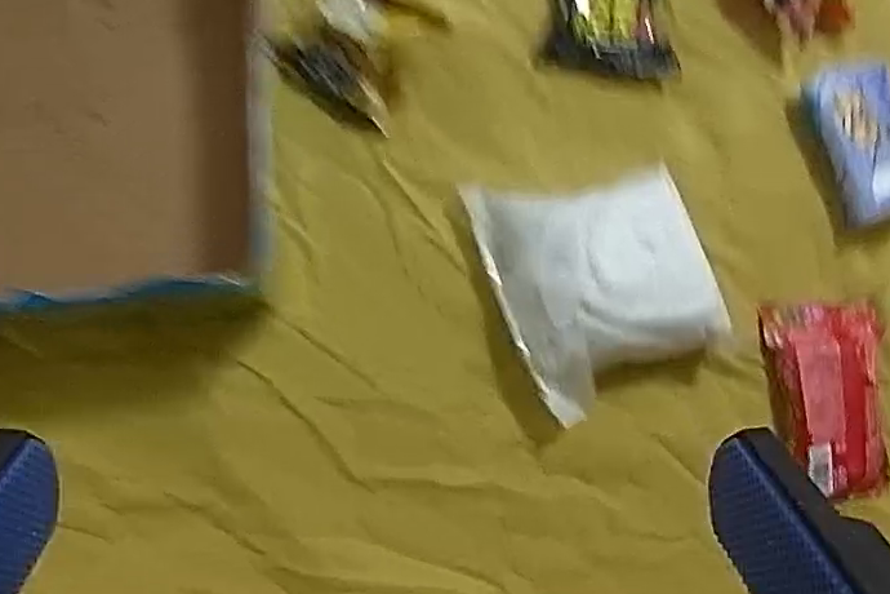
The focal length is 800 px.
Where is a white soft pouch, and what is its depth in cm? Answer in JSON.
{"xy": [603, 280], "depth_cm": 37.0}
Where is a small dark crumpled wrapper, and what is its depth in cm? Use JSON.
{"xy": [345, 48], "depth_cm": 41.1}
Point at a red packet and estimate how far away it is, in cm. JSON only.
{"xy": [828, 397], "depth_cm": 38.4}
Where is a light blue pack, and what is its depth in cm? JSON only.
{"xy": [873, 151], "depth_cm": 41.8}
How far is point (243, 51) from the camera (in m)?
0.441
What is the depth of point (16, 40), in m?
0.435
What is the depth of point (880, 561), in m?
0.079
